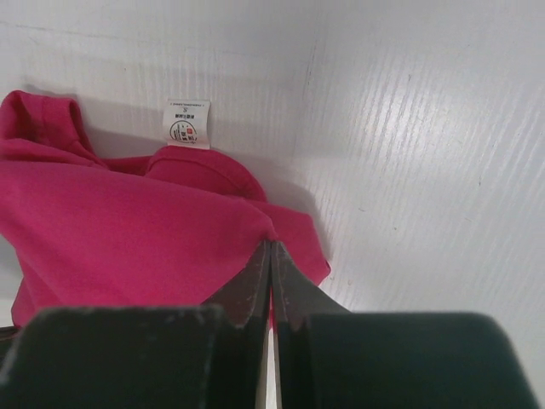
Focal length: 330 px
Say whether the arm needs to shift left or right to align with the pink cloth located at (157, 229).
left
